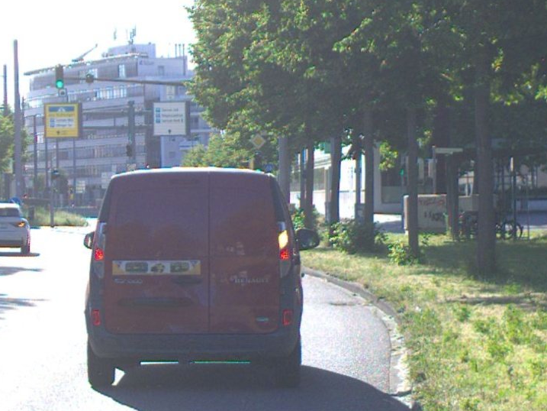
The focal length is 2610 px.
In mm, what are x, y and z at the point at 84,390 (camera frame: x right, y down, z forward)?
(-1568, 1524, 21649)

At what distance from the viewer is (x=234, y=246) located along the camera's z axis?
66.5 ft

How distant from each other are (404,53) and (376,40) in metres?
5.84

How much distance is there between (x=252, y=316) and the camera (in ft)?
66.3

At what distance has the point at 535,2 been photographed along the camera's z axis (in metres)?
42.0

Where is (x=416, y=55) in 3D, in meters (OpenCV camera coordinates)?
(2.49, -2.60, 45.95)

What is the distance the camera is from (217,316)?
2024 centimetres

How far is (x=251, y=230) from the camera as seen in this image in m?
20.3

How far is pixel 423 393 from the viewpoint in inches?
829

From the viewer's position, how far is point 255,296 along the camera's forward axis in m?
20.3

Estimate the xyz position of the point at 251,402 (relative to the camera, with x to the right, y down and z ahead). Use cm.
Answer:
(-17, 151, 2023)

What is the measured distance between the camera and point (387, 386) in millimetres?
22105

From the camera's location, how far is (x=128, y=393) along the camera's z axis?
20.8m
